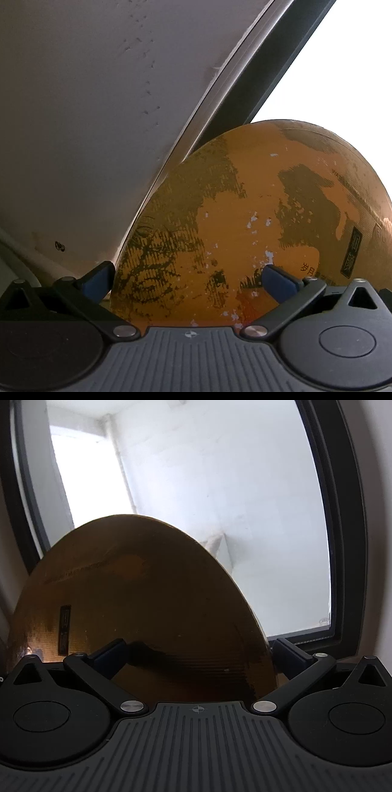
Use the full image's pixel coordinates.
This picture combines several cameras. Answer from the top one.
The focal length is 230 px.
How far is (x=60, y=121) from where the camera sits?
0.535 ft

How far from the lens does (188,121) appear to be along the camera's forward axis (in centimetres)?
16.4

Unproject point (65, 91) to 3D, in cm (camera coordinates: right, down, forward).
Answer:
(-10.9, -9.1, 15.2)

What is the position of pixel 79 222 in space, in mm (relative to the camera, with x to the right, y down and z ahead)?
(-114, 25, 199)

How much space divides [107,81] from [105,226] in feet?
0.43

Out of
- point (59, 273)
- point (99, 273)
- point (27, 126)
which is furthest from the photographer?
point (59, 273)

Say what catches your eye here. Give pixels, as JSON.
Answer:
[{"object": "round orange tin", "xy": [249, 229]}]

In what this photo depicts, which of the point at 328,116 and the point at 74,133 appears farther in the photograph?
the point at 328,116

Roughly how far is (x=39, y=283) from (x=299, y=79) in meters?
0.38

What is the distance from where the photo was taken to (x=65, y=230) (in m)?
0.20

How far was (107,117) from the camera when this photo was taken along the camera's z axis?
0.531 feet

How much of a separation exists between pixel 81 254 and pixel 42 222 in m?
0.06

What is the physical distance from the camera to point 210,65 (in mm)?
142

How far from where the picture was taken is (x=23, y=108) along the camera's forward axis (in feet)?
0.51

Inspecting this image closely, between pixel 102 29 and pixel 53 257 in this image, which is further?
pixel 53 257

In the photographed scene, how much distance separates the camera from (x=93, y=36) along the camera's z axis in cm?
13.1

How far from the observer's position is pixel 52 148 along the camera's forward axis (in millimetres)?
173

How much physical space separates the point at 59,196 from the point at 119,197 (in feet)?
0.22
